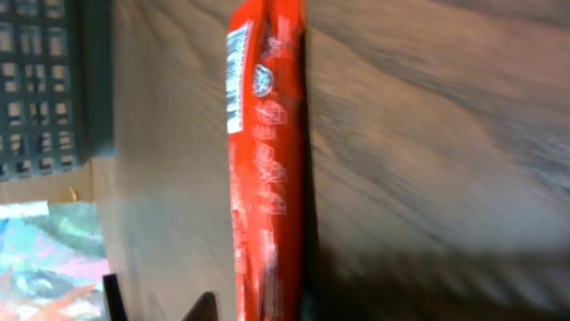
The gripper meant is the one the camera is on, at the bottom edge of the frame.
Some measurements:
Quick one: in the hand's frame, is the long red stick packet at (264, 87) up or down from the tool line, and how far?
up by 58 millimeters
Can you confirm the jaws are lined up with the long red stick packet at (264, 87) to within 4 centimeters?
nope
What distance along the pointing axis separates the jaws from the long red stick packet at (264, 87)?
roughly 18 millimeters
